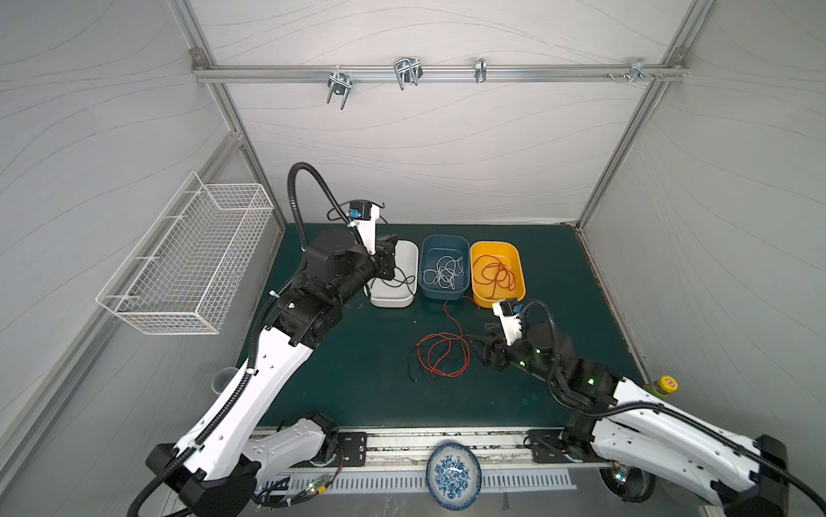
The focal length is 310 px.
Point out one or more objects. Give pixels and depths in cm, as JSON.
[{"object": "red cable in yellow bin", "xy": [487, 269], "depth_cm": 110.0}, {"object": "white cable tangle", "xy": [447, 267], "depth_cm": 106.7}, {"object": "blue plastic bin", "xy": [444, 268], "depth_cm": 106.2}, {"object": "blue white patterned plate", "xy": [454, 477], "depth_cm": 70.9}]
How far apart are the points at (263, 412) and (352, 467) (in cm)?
42.7
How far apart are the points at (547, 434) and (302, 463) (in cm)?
58.7
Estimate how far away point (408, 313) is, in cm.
104.0
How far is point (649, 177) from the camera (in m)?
0.919
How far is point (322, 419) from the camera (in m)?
0.680
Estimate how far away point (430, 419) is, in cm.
80.0
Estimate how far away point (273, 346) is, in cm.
42.7
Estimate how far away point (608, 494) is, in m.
0.700
